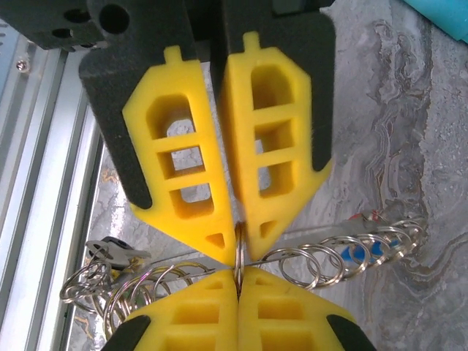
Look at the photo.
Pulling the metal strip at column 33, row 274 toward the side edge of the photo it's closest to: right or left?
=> Left
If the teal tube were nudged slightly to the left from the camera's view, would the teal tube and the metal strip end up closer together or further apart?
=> Closer together
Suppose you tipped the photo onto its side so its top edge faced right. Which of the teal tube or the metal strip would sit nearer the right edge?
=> The teal tube
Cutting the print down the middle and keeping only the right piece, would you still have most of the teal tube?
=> Yes
